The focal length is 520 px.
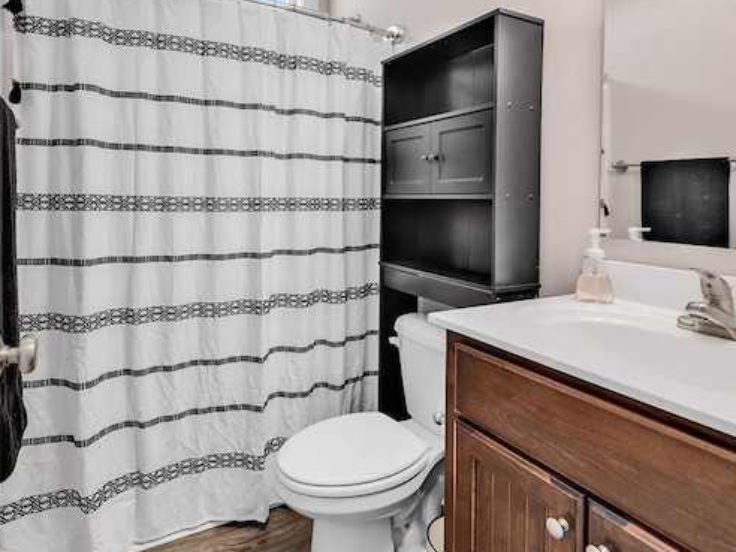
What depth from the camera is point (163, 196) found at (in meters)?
1.77

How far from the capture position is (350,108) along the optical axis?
2019 millimetres

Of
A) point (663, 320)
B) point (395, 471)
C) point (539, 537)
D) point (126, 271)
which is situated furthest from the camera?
point (126, 271)

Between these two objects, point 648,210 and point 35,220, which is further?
point 35,220

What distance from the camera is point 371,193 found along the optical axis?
211 centimetres

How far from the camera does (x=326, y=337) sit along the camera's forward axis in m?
2.07

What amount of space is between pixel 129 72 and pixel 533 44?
1.26 metres

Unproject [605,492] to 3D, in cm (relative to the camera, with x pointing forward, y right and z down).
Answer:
(79, 37, 33)

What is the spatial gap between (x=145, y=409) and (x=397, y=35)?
165cm

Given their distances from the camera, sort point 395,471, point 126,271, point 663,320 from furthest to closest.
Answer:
point 126,271 > point 395,471 > point 663,320

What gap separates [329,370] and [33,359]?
1.43m

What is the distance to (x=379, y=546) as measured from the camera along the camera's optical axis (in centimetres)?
155

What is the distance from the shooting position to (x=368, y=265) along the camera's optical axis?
213cm

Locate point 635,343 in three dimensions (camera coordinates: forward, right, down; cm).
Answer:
(111, 58, 15)

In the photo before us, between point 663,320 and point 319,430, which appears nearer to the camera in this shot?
point 663,320

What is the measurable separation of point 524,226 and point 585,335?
384mm

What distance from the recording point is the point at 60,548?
1.72m

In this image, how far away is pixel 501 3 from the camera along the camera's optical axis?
5.16ft

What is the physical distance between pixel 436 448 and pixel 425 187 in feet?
2.74

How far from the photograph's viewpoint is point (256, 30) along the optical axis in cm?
184

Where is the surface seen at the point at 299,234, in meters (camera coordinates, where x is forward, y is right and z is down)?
(1.97, -0.25, -0.16)

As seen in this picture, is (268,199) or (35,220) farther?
(268,199)

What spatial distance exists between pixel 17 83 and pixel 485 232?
4.88 ft
